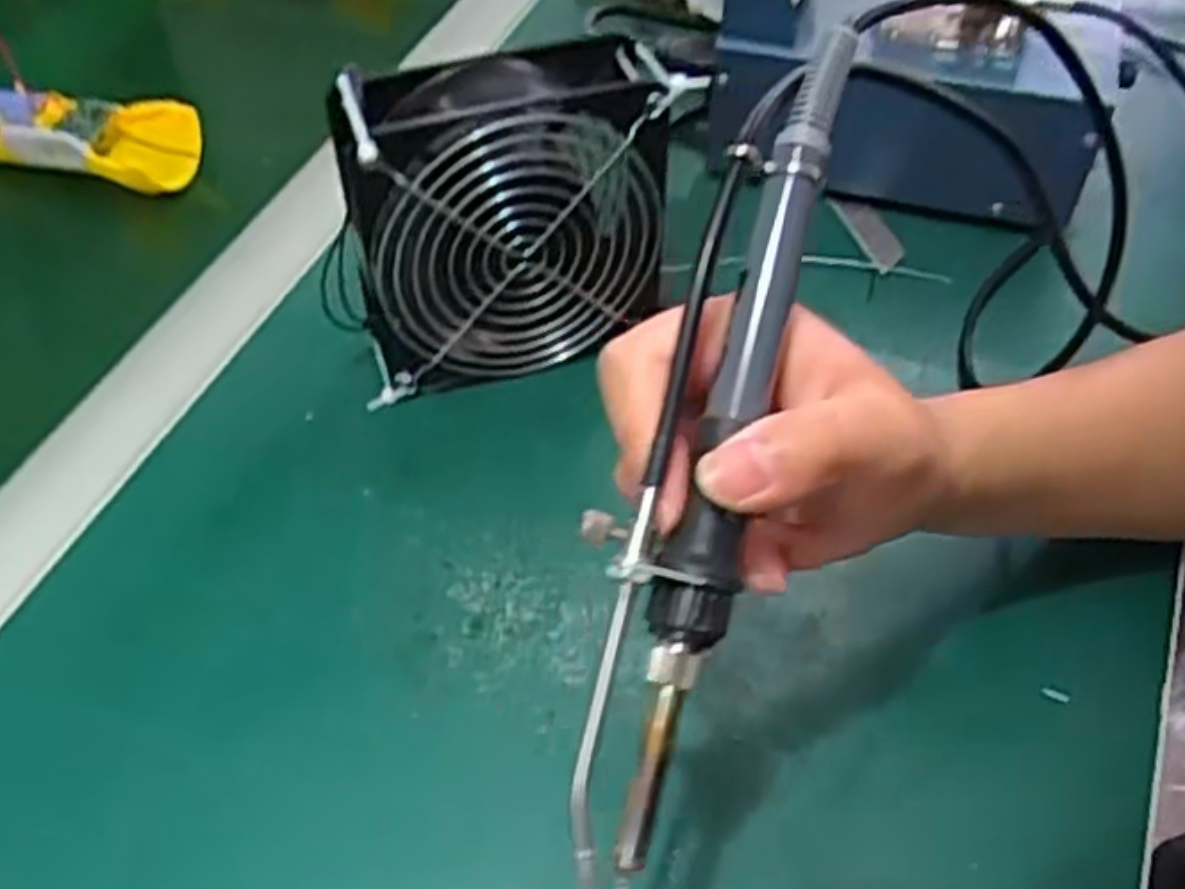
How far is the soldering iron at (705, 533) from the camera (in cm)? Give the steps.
Edges: (834, 29), (640, 867)
Real size parallel to the image plane ≈ 20.0 cm
Size in the image = √((834 - 640)² + (867 - 29)²) = 860 px
Focal length ≈ 1120 px
Depth = focal length × real size / size in the image = 1120 × 20.0 / 860 = 26.0 cm
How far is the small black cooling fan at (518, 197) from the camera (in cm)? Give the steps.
Edges: (330, 140), (710, 75)
Real size parallel to the image plane ≈ 15.6 cm
Size in the image = √((710 - 330)² + (140 - 75)²) = 386 px
Depth = focal length × real size / size in the image = 1120 × 15.6 / 386 = 45.3 cm
